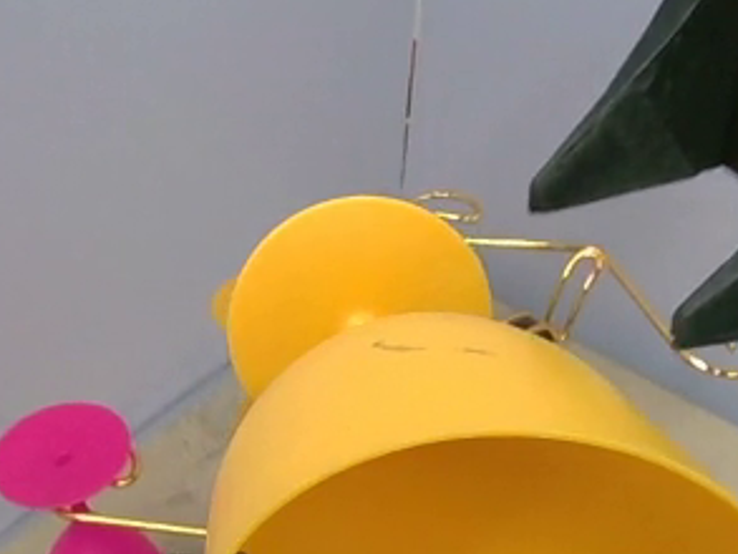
the surface at 709,454 depth (from camera)	893 mm
nearest to cam (the surface at 185,101|the surface at 515,64)	the surface at 185,101
depth diff the surface at 590,76 - the surface at 419,361	758 mm
the surface at 396,172 camera depth	1089 mm
3D distance between the surface at 358,51 and the surface at 709,454	483 mm
